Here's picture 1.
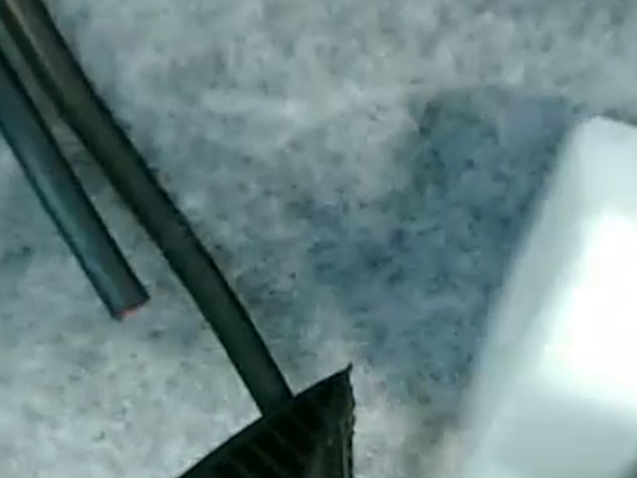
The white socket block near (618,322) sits 4.1 inches from the camera.
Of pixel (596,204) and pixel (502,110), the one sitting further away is pixel (502,110).
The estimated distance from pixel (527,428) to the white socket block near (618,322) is 0.9 inches.
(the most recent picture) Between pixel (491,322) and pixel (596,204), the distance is 1.7 inches.
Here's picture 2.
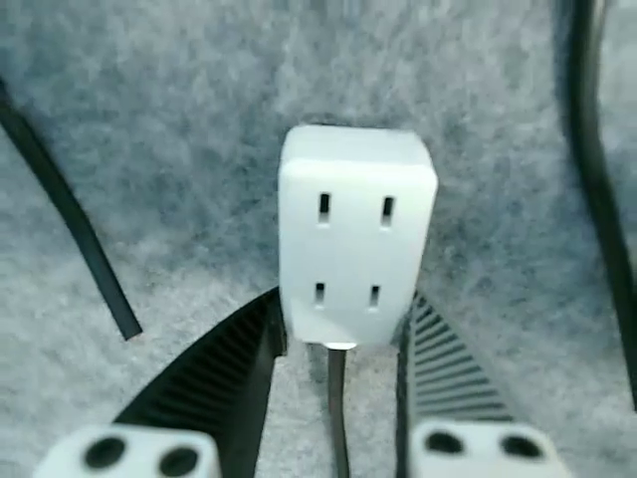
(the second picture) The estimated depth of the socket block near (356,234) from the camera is 4.1 inches.
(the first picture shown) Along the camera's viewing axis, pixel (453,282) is 5.6 inches out.
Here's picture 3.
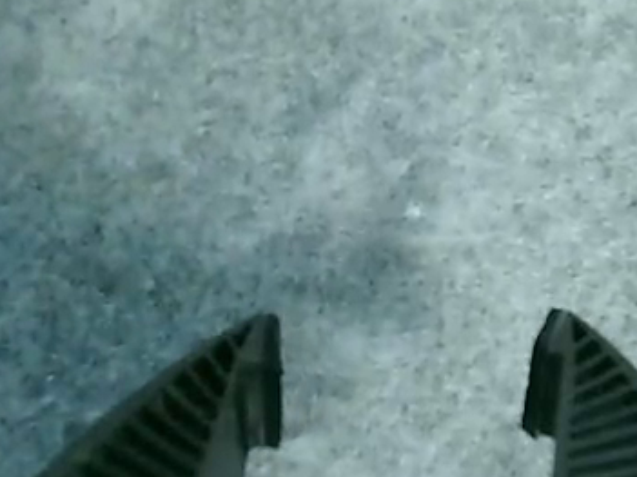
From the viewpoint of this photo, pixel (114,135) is 6.2 inches away.
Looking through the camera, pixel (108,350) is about 6.0 inches away.
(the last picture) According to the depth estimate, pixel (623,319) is 6.4 inches from the camera.
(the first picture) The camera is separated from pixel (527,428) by 4.6 inches.
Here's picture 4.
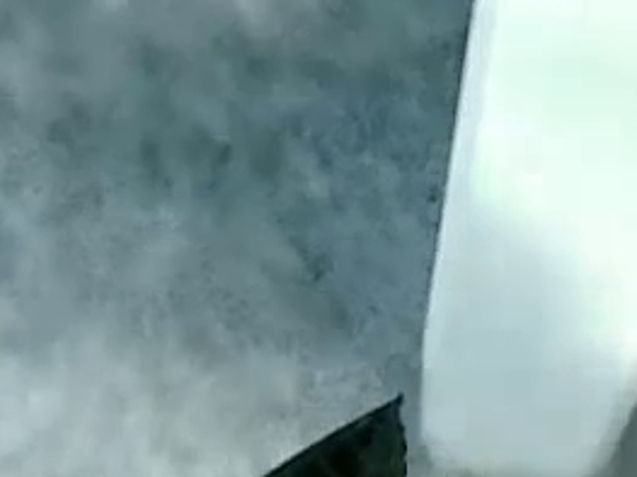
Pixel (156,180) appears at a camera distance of 6.1 inches.
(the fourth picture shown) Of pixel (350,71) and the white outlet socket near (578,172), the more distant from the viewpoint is pixel (350,71).
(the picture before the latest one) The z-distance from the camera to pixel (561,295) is 6.3 inches.
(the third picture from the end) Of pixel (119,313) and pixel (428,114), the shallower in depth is pixel (428,114).
